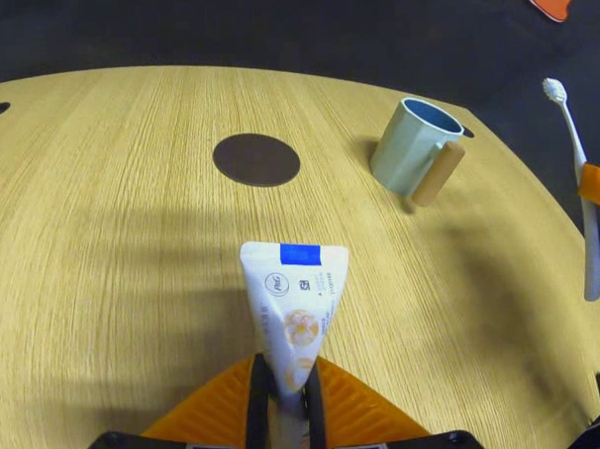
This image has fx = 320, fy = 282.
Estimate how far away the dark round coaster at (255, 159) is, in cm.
39.6
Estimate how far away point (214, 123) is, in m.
0.420
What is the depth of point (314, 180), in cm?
37.7
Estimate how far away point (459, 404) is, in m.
0.219
